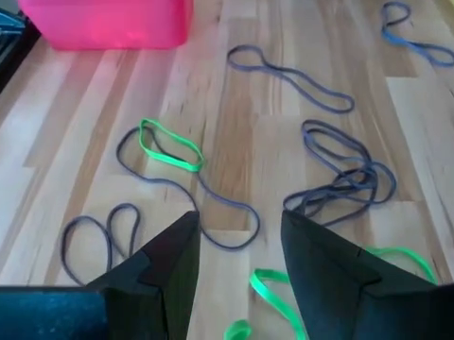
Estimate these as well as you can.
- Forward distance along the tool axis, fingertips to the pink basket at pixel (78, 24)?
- 281 mm
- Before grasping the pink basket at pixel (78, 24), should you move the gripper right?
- No
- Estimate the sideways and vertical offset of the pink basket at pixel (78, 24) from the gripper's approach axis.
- 166 mm left and 96 mm up
